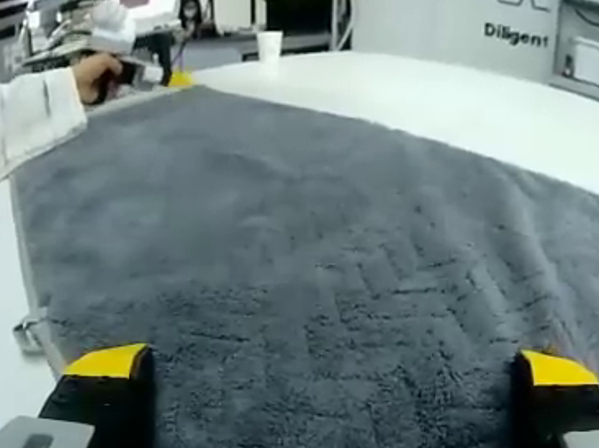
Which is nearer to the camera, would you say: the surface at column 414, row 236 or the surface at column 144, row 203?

surface at column 414, row 236

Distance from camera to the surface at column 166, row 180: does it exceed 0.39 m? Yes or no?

No.

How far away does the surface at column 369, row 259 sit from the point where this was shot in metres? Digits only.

0.166

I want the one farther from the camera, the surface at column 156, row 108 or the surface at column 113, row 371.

surface at column 156, row 108

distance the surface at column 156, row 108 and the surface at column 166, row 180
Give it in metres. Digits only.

0.259

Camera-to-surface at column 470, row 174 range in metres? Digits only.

0.244

